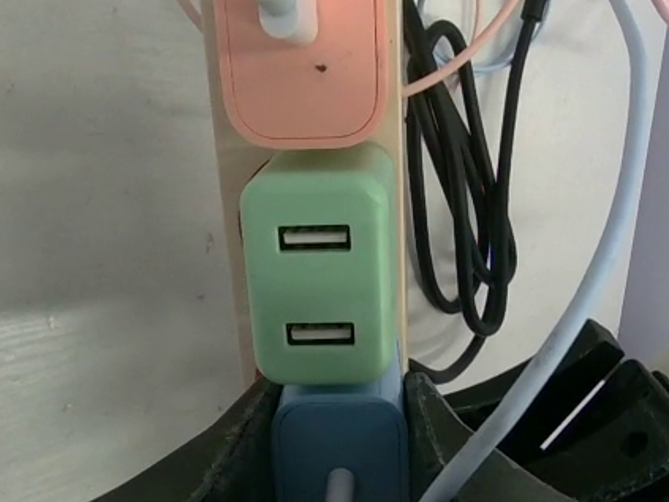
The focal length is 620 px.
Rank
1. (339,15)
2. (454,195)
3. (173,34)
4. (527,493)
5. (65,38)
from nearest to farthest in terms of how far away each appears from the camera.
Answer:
(527,493) → (339,15) → (65,38) → (173,34) → (454,195)

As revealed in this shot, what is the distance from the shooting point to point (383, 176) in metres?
0.11

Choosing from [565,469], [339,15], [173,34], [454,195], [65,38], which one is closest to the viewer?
[339,15]

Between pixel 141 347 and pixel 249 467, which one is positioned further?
pixel 141 347

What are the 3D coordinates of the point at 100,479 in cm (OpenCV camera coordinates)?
(-8.1, 7.9, 21.5)

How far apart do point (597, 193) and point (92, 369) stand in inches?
15.81

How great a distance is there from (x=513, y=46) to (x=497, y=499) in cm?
32.3

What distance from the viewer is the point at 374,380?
0.368 ft

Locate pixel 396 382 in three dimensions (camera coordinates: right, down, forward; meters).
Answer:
(0.012, 0.026, 0.119)

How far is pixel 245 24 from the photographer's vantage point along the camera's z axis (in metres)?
0.10

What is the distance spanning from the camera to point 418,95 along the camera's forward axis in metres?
0.27

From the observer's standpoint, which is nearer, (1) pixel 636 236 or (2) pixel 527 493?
(2) pixel 527 493

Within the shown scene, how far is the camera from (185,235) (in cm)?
22.2

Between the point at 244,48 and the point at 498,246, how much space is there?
240 mm

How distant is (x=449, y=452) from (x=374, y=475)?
0.088ft

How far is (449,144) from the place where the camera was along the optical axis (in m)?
0.28

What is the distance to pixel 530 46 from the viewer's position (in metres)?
0.36

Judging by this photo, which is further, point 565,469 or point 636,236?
point 636,236

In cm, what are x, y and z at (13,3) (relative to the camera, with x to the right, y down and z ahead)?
(-8.5, -6.5, 17.2)

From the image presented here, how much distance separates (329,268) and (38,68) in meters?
0.12

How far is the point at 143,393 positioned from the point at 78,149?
0.284ft

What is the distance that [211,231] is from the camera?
0.23m

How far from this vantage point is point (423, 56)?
0.860 ft
